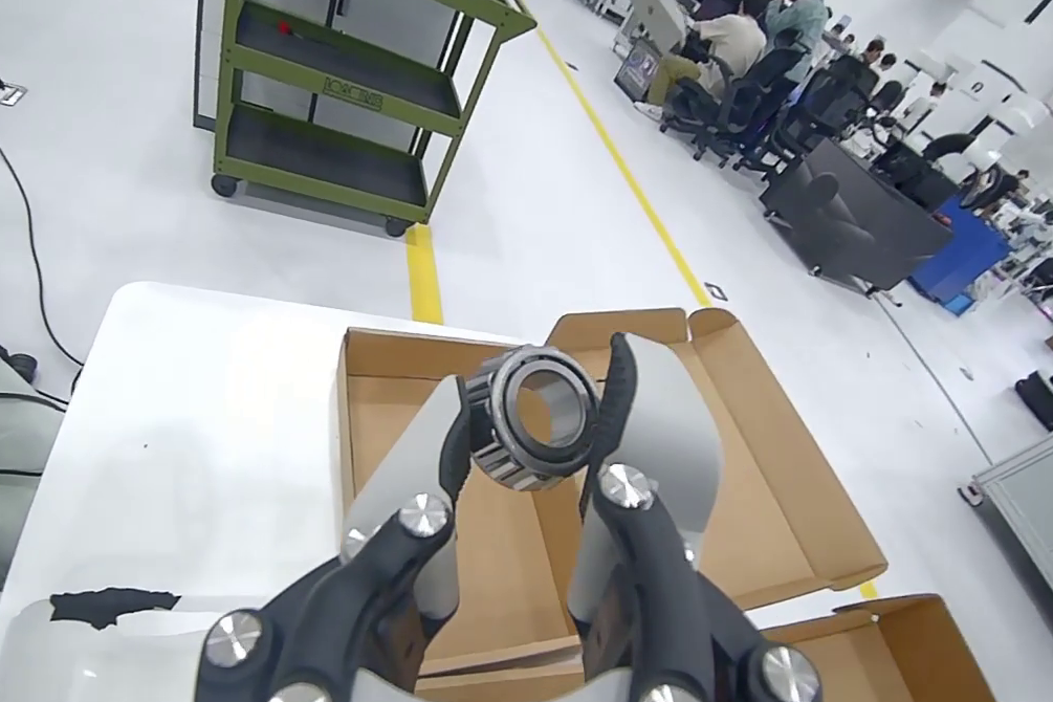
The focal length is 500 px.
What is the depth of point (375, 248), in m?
1.553
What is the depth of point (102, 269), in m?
1.138
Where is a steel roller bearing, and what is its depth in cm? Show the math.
Location: (522, 462)
Edges: (528, 346), (538, 488)
Apparent span = sqrt((538 - 528)**2 + (488 - 346)**2) = 142 px
True span ~ 3.5 cm
Distance from the camera = focal length * true span / apparent span = 500 * 3.5 / 142 = 12.3 cm
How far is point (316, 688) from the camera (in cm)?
5.9
